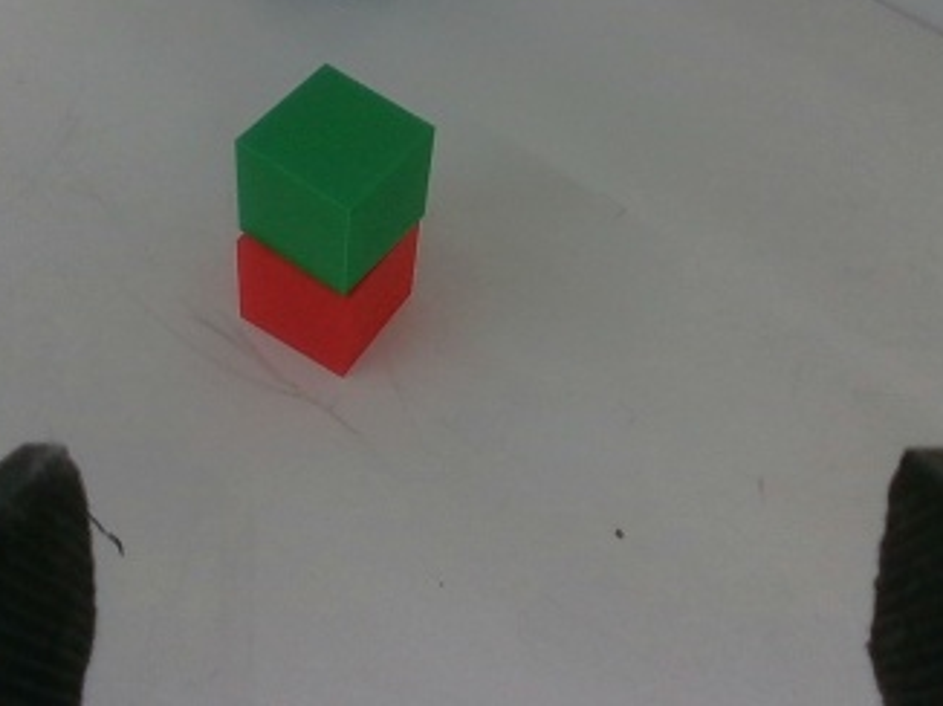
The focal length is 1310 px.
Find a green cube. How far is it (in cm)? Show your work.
Pixel: (336, 154)
Edges: (279, 254), (382, 100)
Size in the image = sqrt((382 - 279)^2 + (254 - 100)^2) = 185 px
Real size ≈ 6.9 cm
Depth = focal length * real size / size in the image = 1310 * 6.9 / 185 = 48.9 cm
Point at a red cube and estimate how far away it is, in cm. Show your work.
Pixel: (322, 319)
Edges: (240, 307), (407, 299)
Size in the image = sqrt((407 - 240)^2 + (307 - 299)^2) = 167 px
Real size ≈ 6.7 cm
Depth = focal length * real size / size in the image = 1310 * 6.7 / 167 = 52.6 cm
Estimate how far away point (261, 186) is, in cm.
45.5
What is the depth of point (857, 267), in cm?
58.7
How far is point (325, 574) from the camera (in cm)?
47.2
